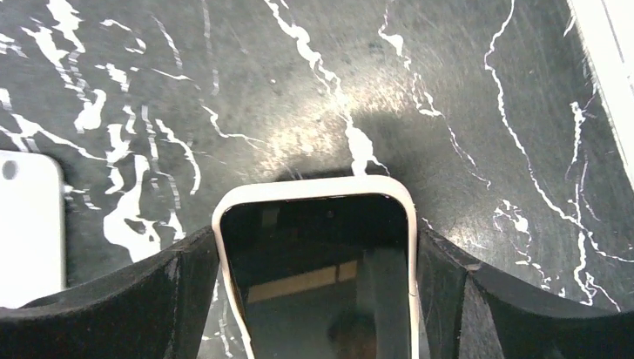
In this photo, of the spot at pixel (590, 241) and the spot at pixel (3, 250), the more distant one is the spot at pixel (3, 250).
The spot at pixel (556, 41) is at a depth of 16.5 cm.
The scene depth at the spot at pixel (279, 235) is 14.2 cm.
A string stretched from the spot at pixel (590, 241) to the spot at pixel (194, 307) would measure 17.8 cm.
Checking the spot at pixel (316, 159) against the spot at pixel (194, 307), the farther from the camera turns out to be the spot at pixel (316, 159).
The spot at pixel (316, 146) sits 18.4 cm from the camera.
Going straight from the spot at pixel (316, 159) to the spot at pixel (3, 250) covers 16.7 cm.
